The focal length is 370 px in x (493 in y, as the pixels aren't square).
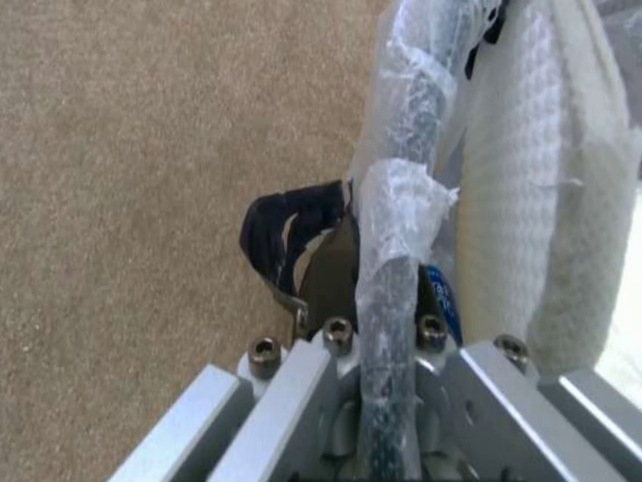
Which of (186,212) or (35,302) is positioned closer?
(35,302)

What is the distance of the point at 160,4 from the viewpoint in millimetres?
414

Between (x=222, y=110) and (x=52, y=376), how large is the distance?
0.243 meters

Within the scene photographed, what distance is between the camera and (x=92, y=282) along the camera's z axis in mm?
316

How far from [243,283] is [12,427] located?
19.2 cm

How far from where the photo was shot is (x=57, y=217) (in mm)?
321

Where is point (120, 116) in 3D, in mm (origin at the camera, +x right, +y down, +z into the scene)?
(-198, -93, 364)

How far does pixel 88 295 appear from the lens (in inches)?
12.31

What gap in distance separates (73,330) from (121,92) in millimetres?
182

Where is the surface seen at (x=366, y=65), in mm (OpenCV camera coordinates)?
(62, -177, 494)

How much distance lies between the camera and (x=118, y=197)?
343 millimetres

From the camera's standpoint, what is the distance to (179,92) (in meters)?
0.392

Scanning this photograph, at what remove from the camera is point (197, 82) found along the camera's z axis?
0.402 metres

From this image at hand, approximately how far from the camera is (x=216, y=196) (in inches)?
14.75

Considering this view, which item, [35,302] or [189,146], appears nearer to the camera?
[35,302]

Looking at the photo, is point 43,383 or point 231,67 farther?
point 231,67

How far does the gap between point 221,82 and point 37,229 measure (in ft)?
0.677

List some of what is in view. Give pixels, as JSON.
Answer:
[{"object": "bin", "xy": [402, 196]}]
